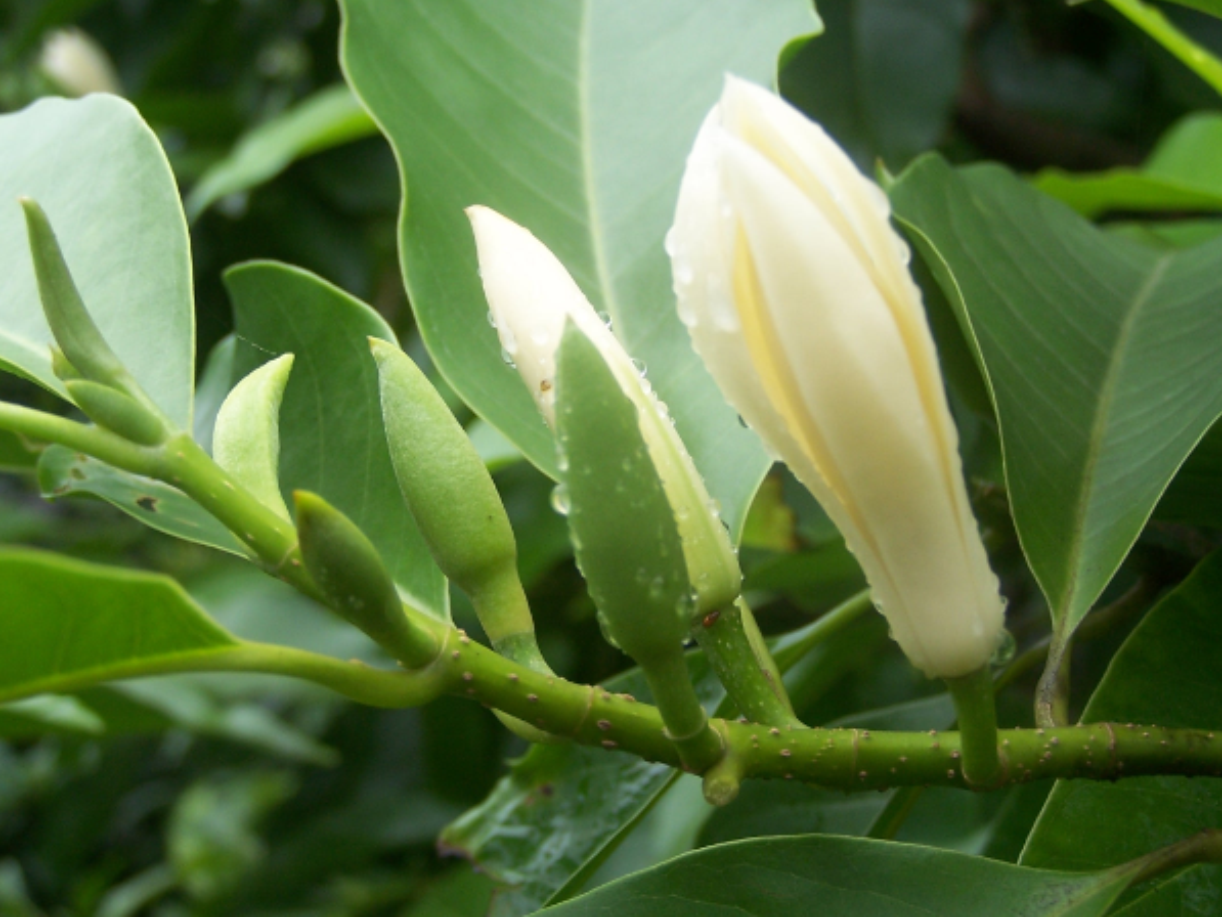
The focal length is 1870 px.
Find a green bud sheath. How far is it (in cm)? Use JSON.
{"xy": [629, 539], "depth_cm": 12.6}
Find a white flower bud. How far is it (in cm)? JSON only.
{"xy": [832, 363], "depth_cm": 13.3}
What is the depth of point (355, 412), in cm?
17.3
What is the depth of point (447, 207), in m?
0.18
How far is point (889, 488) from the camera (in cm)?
13.7
